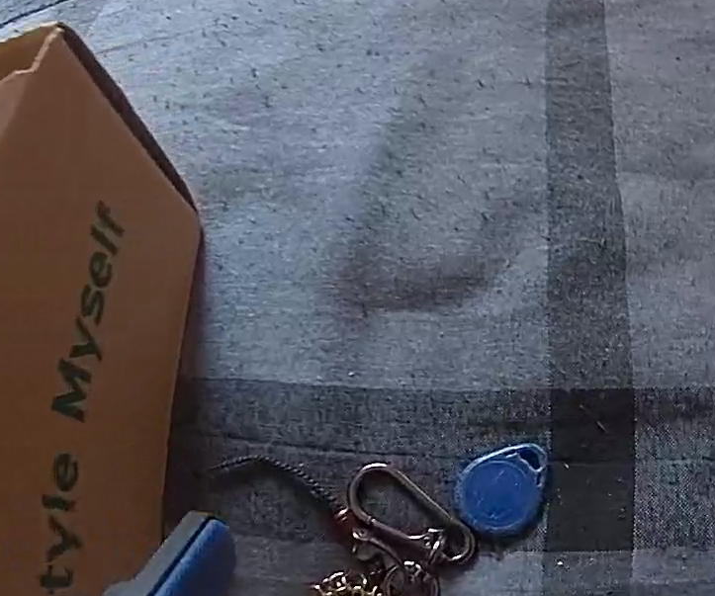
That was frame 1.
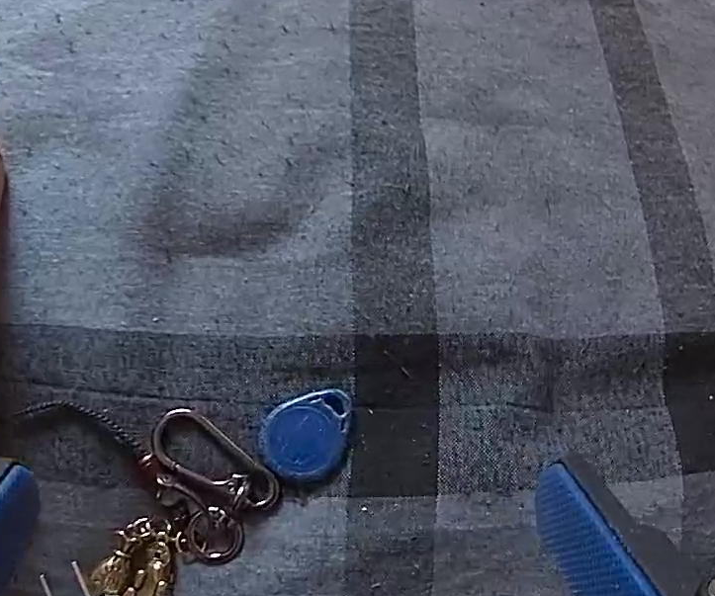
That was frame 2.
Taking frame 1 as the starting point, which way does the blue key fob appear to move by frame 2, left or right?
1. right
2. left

2.

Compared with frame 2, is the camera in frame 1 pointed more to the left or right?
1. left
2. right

1.

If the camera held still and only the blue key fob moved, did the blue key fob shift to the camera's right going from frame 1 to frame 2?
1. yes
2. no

2.

